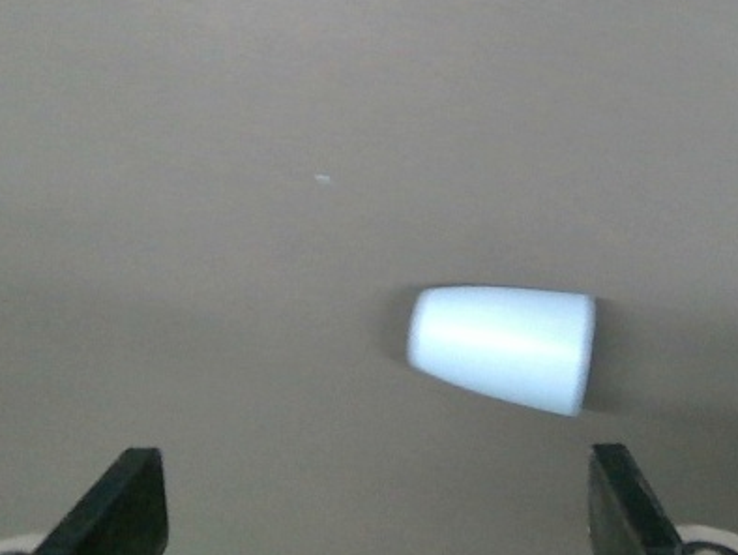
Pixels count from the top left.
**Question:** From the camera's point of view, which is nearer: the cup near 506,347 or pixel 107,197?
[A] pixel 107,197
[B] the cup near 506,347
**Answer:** B

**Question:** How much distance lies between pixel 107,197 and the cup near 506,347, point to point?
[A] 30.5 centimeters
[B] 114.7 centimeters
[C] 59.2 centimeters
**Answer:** A

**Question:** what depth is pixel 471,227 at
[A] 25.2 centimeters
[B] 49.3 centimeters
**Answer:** B

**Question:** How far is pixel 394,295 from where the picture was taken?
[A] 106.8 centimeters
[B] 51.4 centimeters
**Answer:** B

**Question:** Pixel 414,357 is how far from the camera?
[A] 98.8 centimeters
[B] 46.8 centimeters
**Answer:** B

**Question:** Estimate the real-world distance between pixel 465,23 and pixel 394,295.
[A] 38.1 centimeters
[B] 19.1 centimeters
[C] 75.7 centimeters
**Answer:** B

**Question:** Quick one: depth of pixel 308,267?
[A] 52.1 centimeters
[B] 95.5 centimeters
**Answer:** A

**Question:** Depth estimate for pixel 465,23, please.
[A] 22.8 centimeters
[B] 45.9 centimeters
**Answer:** B

